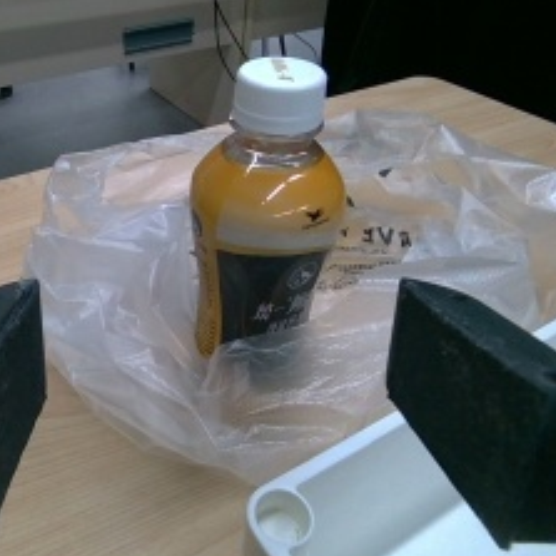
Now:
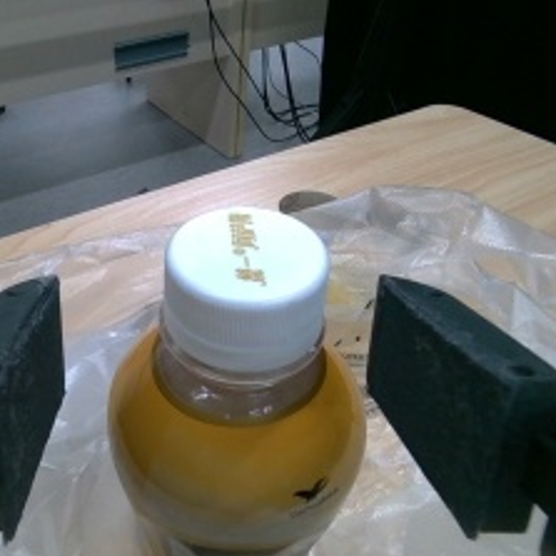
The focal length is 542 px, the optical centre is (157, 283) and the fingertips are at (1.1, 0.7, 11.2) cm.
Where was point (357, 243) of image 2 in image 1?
[347, 149]
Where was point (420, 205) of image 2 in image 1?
[393, 123]
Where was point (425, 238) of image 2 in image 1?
[397, 147]
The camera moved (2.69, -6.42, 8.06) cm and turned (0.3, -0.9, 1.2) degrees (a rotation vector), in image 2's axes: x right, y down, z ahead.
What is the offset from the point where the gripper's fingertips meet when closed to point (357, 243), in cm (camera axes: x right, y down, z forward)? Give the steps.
Match in image 1: (347, 149)
Lens distortion: small
With the camera's turn undone = (347, 149) rotated by (-0.3, 0.9, -1.2) degrees = (354, 147)
Disparity in y = 147 - 243 = -96 px
Pixels from centre = 147 - 283 = -136 px
Depth = (focal length * move down - pixels from centre * move ahead) / disparity = (542 * (-6.42) - (-136) * 8.06) / (-96) = (-3479.64 - (-1096.16)) / (-96) = -2383.48 / (-96) = 24.8 cm
Right of the camera = (x - centre x) * depth / focal length = (357 - 157) * 24.8 / 542 = 9.2 cm
Down from the camera = (y - centre y) * depth / focal length = (243 - 283) * 24.8 / 542 = -1.8 cm
From the fingertips = (right, down, depth) - fingertips = (9.2, -1.8, 24.8) - (1.1, 0.7, 11.2) = (8.1, -2.5, 13.6) cm
Would the fingertips close on that exact spot? no
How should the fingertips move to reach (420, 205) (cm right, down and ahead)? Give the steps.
Match in image 1: (393, 123)
Lens distortion: small
With the camera's turn undone = (393, 123) rotated by (-0.3, 0.9, -1.2) degrees = (399, 120)
Disparity in y = 120 - 205 = -85 px
Pixels from centre = 120 - 283 = -163 px
Depth = (focal length * move down - pixels from centre * move ahead) / disparity = (542 * (-6.42) - (-163) * 8.06) / (-85) = (-3479.64 - (-1313.78)) / (-85) = -2165.86 / (-85) = 25.5 cm
Right of the camera = (x - centre x) * depth / focal length = (420 - 157) * 25.5 / 542 = 12.4 cm
Down from the camera = (y - centre y) * depth / focal length = (205 - 283) * 25.5 / 542 = -3.7 cm
From the fingertips = (right, down, depth) - fingertips = (12.4, -3.7, 25.5) - (1.1, 0.7, 11.2) = (11.3, -4.4, 14.3) cm
Would the fingertips close on that exact spot? no
